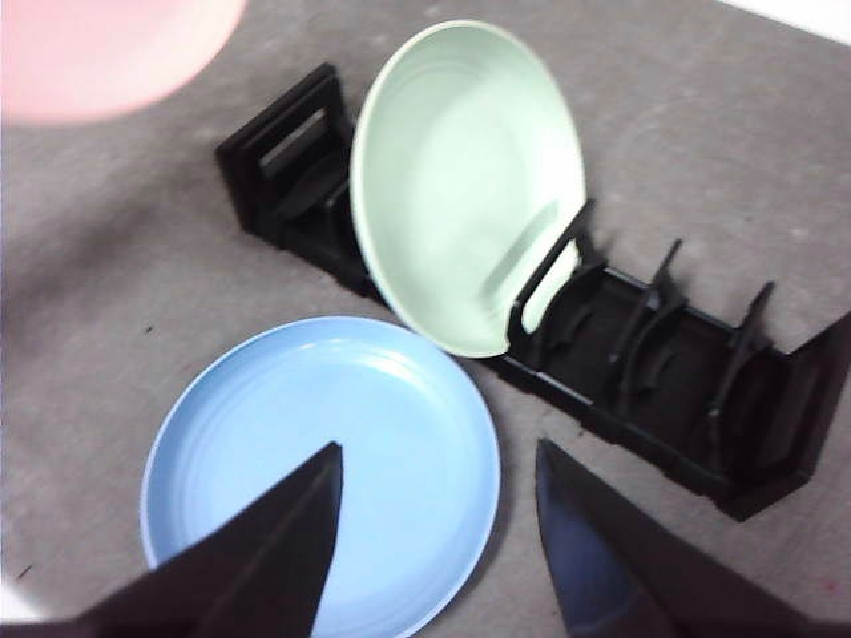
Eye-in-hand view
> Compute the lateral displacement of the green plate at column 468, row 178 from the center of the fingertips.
Right 0.021 m.
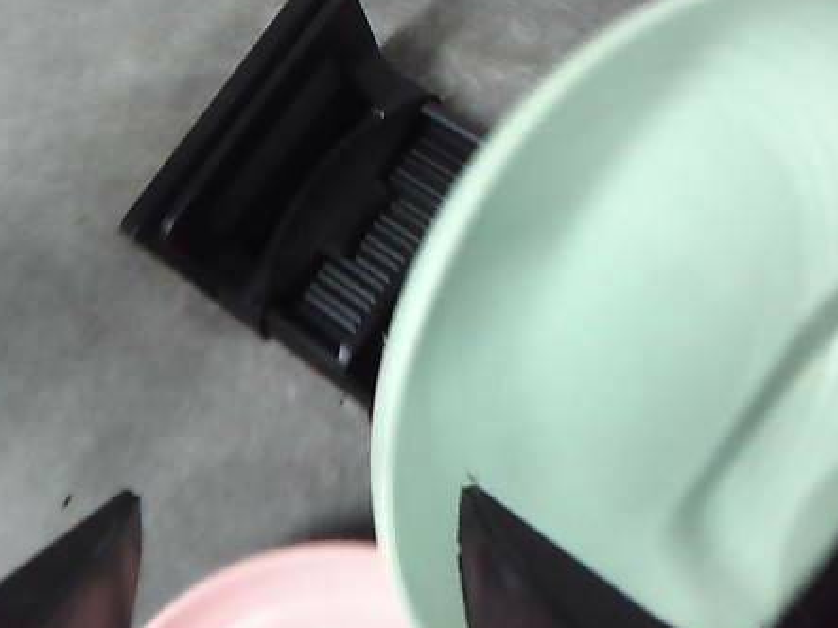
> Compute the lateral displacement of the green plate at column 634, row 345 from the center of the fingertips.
Right 0.096 m.
